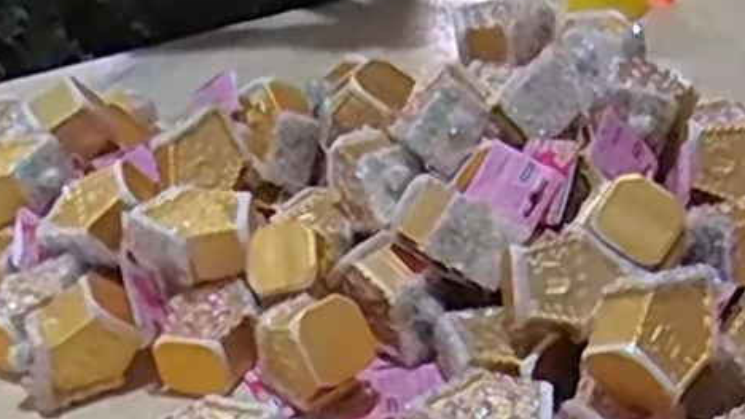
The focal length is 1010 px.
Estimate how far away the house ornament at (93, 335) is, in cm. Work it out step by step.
Edges: (27, 384), (145, 336)
True size ≈ 8.4 cm
Size in the image = √((145 - 27)² + (384 - 336)²) = 127 px
Depth = focal length · true size / size in the image = 1010 · 8.4 / 127 = 66.8 cm
